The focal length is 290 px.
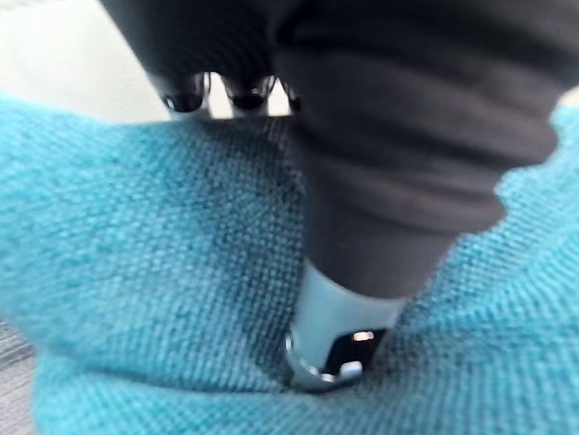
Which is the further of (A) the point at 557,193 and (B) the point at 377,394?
(A) the point at 557,193

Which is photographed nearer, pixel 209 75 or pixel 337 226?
pixel 337 226

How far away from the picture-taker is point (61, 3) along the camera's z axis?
0.389 feet

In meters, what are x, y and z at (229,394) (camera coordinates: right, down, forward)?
(-0.018, 0.054, 0.090)

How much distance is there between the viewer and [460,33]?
0.129 feet

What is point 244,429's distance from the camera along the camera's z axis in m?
0.078

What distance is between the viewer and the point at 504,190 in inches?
3.96

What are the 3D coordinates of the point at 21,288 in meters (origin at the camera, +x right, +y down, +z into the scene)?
(-0.085, 0.023, 0.096)

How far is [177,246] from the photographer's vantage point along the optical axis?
0.319 ft

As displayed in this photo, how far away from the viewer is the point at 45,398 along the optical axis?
94 mm

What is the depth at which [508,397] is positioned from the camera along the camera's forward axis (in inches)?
2.59

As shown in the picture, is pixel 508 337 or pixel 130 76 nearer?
pixel 508 337

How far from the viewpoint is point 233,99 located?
0.396ft

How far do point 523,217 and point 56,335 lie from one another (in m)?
0.159

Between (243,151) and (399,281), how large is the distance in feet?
0.219

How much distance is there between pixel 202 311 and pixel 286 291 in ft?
0.090

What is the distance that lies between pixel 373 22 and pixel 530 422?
0.275 feet
